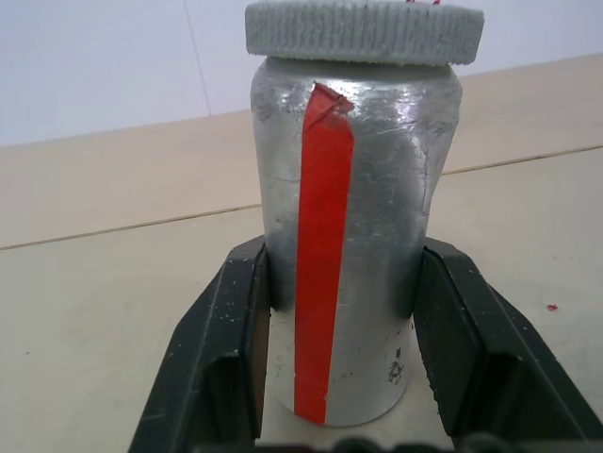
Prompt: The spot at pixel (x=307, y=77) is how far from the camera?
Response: 66 millimeters.

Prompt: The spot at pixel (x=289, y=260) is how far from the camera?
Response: 79 millimeters.

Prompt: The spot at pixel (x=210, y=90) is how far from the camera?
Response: 581 millimeters.

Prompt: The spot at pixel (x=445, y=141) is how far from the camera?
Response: 71 millimeters.

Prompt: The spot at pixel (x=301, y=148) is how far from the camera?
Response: 68 millimeters.

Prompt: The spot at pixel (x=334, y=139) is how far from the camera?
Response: 66 millimeters.

